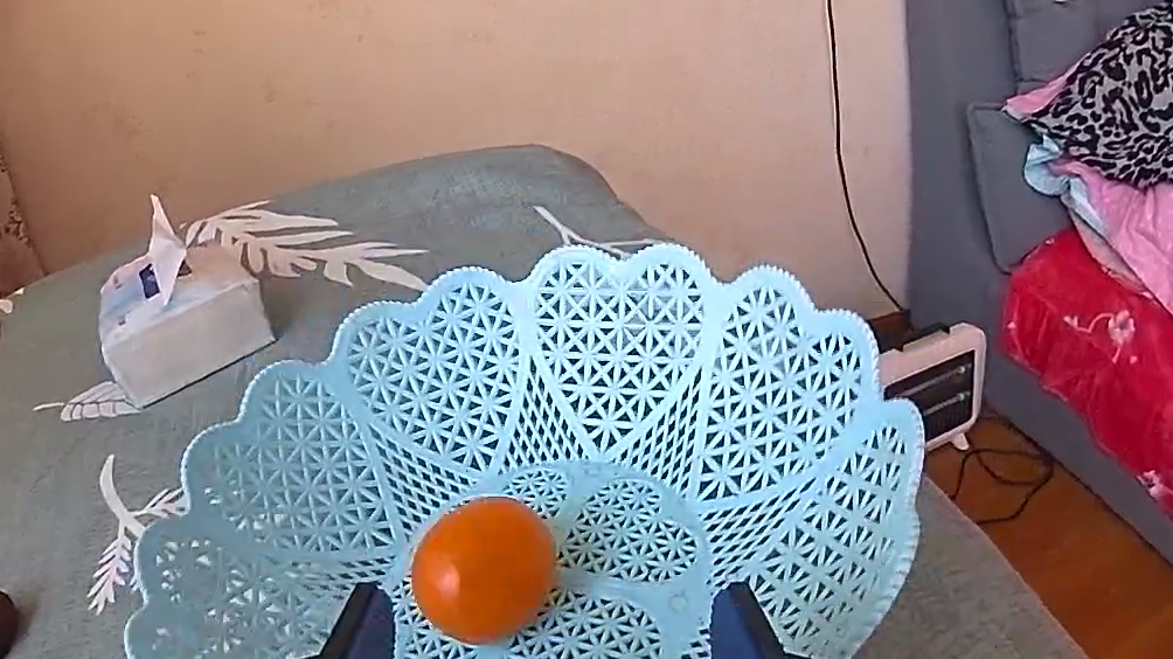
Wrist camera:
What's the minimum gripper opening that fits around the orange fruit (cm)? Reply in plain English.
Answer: Side to side, the width of the orange fruit is about 4.3 centimeters.
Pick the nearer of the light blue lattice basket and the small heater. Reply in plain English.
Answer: In the comparison between the light blue lattice basket and the small heater, the closer to the camera is the light blue lattice basket.
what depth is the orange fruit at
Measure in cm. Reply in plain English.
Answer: Looking through the camera, the orange fruit is about 18.7 centimeters away.
